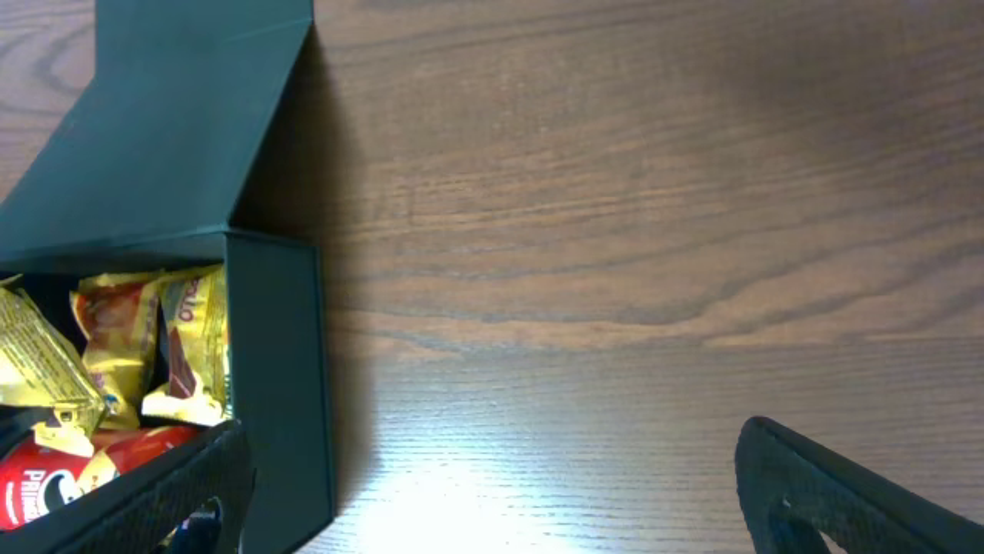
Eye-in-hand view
Question: Swiping the orange-yellow packet seen at (46,382) away from the gripper: left or right, from the camera's view?
A. left B. right
Answer: A

Question: If you faced the camera, which of your ears, left or right, would be farther from the yellow Apollo packet seen at (189,399)?
A. left B. right
Answer: A

